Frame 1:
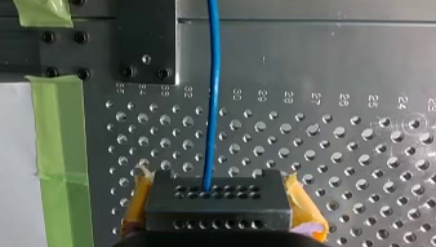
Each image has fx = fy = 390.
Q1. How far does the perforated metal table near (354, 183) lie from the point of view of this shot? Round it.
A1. Roughly 30 centimeters.

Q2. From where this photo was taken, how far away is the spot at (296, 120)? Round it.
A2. Roughly 30 centimeters.

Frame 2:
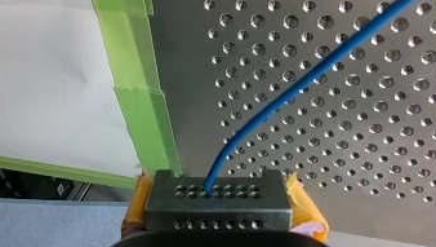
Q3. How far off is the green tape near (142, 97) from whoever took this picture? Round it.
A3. Roughly 32 centimeters.

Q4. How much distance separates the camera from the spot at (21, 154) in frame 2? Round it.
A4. Roughly 44 centimeters.

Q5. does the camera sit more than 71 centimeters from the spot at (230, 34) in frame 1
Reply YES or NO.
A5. NO.

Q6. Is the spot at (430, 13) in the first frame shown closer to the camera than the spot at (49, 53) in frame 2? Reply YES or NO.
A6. YES.

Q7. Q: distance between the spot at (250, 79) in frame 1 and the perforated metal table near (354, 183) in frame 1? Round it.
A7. Roughly 11 centimeters.

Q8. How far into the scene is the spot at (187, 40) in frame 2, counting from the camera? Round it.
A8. Roughly 27 centimeters.

